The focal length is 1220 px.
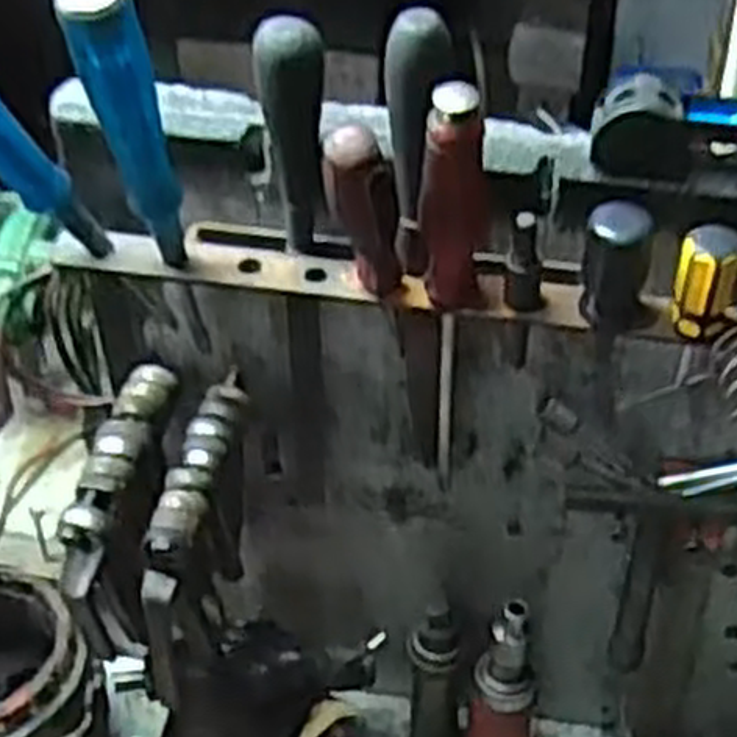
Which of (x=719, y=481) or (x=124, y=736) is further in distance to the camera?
(x=124, y=736)

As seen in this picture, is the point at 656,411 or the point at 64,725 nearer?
the point at 656,411

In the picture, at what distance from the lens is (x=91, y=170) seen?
0.56 m

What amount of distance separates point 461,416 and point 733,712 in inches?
10.74

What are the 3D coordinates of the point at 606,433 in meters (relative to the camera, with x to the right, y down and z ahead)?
(0.116, 0.032, 0.586)

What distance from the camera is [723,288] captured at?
0.47 m

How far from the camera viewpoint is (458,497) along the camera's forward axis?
64.6 cm

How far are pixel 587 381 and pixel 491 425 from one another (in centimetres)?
5.7

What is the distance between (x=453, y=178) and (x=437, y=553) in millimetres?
281

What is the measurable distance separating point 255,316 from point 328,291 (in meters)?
0.07

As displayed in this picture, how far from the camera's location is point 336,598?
2.377 ft

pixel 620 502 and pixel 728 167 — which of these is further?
pixel 620 502

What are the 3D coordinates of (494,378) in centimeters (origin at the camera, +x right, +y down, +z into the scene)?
(6.1, 0.5, 58.3)

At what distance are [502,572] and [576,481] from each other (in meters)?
0.11

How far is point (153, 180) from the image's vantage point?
0.50m

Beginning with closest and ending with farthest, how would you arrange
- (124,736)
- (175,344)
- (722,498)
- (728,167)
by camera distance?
(728,167) → (722,498) → (175,344) → (124,736)

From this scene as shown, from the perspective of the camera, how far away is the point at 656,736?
2.407 ft

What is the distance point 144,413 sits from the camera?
1.971 feet

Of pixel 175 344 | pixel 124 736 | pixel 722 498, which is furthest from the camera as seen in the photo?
pixel 124 736

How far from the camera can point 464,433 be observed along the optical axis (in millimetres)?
613

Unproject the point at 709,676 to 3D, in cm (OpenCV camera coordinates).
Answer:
(20.1, 18.1, 69.6)

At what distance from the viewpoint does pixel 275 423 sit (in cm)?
63.8

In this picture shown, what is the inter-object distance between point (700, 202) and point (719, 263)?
45 mm
